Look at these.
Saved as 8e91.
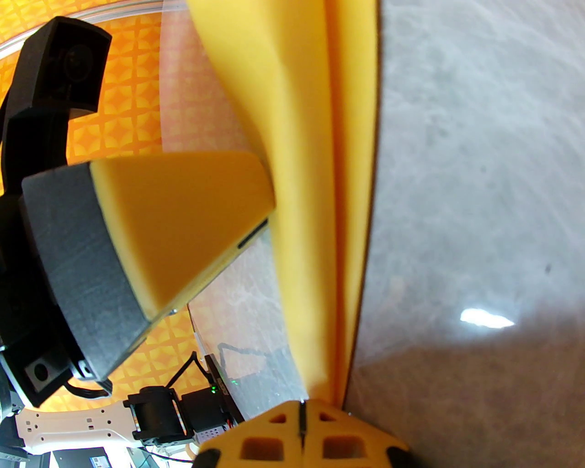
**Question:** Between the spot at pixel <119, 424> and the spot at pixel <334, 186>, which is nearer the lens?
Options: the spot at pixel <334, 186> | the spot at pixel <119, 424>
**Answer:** the spot at pixel <334, 186>

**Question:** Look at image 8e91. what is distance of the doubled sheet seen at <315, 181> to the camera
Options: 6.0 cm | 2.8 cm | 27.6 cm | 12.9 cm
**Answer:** 6.0 cm

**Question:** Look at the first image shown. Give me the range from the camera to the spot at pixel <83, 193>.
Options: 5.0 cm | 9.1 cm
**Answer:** 5.0 cm

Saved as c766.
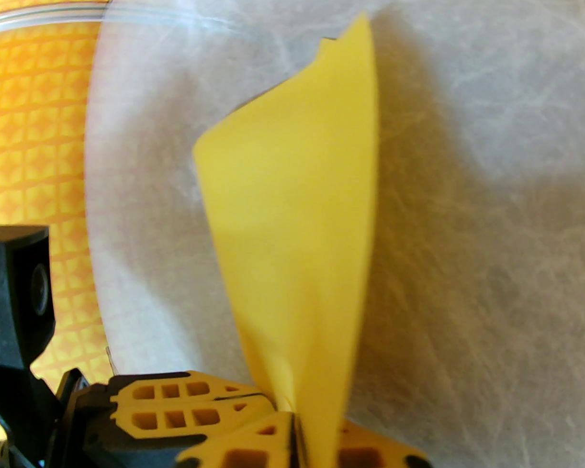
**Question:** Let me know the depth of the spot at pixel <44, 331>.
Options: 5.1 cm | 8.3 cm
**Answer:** 8.3 cm

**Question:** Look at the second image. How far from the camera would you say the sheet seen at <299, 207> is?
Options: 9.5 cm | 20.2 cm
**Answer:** 9.5 cm

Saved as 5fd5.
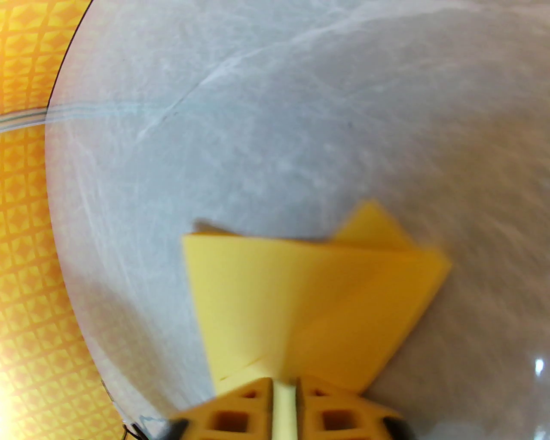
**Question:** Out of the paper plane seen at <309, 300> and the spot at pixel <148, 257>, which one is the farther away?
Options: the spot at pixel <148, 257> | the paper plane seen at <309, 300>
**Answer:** the spot at pixel <148, 257>

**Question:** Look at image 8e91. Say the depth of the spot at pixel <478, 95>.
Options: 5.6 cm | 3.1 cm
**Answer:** 3.1 cm

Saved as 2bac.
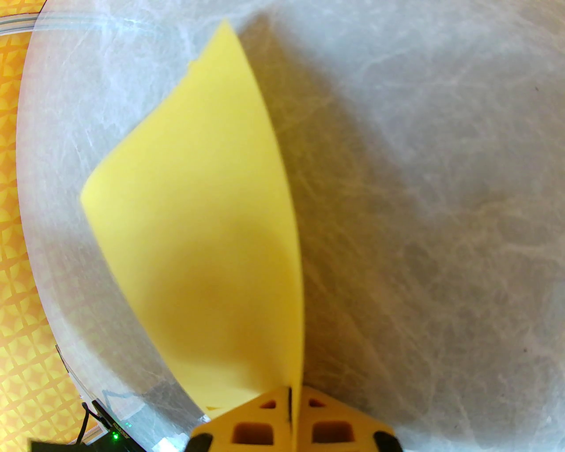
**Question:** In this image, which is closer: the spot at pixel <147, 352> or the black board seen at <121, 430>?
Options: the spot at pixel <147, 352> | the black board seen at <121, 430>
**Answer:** the spot at pixel <147, 352>

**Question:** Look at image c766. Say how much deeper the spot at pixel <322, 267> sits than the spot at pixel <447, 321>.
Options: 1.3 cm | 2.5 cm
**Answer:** 2.5 cm

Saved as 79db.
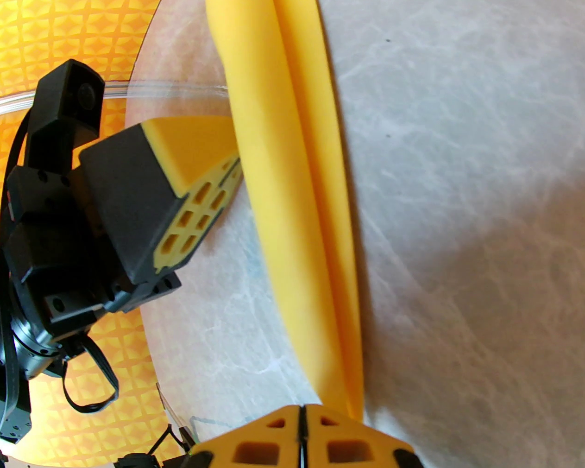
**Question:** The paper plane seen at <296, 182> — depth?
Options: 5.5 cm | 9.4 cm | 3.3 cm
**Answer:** 9.4 cm

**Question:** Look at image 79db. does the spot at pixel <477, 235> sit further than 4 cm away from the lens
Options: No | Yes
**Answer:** Yes

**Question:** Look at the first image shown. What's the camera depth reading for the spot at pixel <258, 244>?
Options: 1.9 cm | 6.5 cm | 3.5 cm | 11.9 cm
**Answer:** 11.9 cm

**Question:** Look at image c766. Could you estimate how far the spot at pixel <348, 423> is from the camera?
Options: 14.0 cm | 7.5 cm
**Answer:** 7.5 cm

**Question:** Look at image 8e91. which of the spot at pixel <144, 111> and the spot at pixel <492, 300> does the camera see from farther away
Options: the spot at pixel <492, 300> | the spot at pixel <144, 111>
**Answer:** the spot at pixel <144, 111>

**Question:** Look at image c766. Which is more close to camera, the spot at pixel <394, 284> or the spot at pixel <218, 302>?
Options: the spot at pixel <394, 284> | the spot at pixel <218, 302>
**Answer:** the spot at pixel <394, 284>

